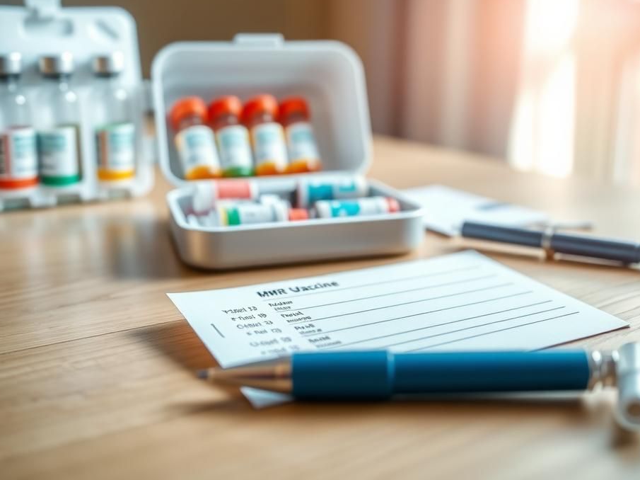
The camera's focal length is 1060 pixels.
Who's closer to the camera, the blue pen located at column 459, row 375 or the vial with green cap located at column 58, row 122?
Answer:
Going with the blue pen.
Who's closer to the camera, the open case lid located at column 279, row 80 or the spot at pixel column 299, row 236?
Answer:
Going with the spot at pixel column 299, row 236.
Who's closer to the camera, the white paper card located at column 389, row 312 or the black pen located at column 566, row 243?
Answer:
Going with the white paper card.
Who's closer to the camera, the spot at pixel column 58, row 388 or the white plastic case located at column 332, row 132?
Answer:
Going with the spot at pixel column 58, row 388.
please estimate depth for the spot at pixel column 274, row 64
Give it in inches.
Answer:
Depth: 21.2 in.
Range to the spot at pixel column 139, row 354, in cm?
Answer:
It's roughly 34.1 cm from the lens.
